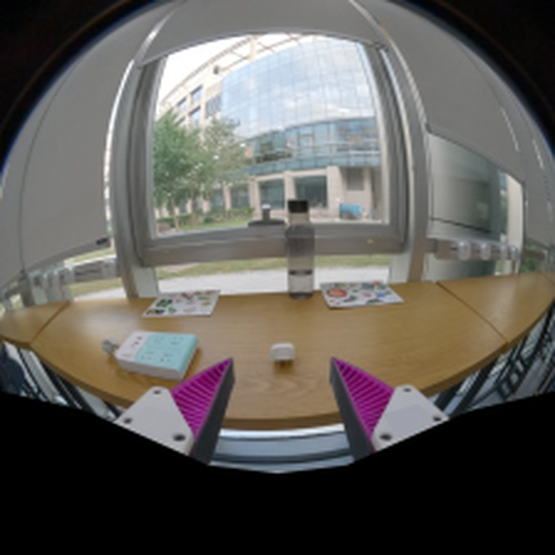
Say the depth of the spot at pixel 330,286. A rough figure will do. 629 millimetres
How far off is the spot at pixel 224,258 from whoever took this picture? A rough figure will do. 669 millimetres
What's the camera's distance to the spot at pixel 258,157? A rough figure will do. 595 millimetres
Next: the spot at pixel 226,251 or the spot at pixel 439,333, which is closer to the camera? the spot at pixel 439,333
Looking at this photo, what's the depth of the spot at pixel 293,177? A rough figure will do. 618 millimetres
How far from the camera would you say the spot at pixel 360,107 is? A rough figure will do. 520 millimetres
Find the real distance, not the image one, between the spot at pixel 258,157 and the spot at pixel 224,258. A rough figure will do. 339 millimetres
